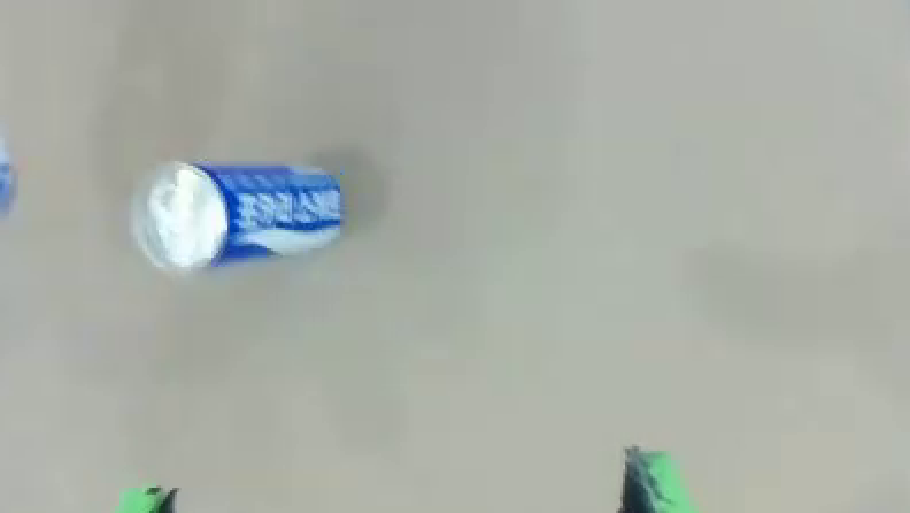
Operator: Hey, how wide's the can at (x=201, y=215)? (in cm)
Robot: About 4.5 cm
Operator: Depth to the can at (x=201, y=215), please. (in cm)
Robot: About 37.5 cm
